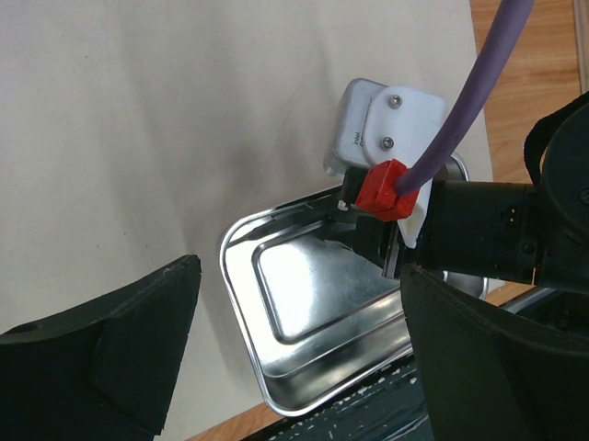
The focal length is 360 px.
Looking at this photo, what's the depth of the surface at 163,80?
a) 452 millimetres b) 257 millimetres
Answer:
b
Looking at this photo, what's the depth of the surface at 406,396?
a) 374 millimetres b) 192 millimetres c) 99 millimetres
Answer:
a
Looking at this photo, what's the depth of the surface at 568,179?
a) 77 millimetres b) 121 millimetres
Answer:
b
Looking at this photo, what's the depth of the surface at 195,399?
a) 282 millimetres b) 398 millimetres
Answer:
a
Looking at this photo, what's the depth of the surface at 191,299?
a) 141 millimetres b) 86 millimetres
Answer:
a
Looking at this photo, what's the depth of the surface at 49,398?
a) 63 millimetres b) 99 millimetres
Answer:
a
